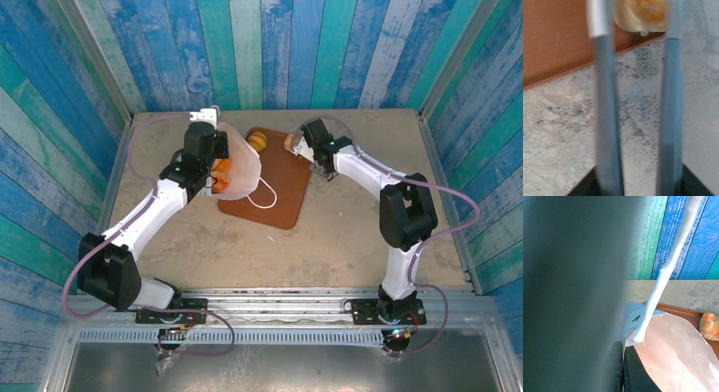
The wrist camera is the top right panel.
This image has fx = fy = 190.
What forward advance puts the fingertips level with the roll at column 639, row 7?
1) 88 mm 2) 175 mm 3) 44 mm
1
